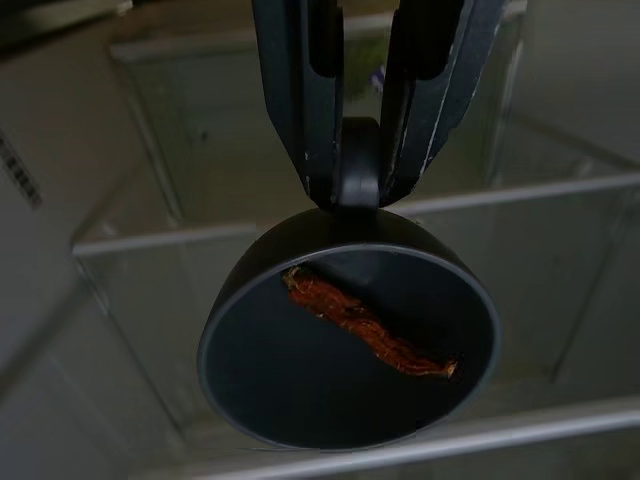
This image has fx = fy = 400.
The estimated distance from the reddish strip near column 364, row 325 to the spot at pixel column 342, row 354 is 2.5 centimeters.
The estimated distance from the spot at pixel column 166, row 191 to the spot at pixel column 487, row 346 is 46.8 centimeters.
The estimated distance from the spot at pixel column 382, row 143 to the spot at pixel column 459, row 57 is 2.6 centimeters.
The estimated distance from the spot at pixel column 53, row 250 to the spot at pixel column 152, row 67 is 25.2 centimeters.
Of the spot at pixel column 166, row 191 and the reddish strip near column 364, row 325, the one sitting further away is the spot at pixel column 166, row 191.
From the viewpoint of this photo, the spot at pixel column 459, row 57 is 6.4 centimeters away.
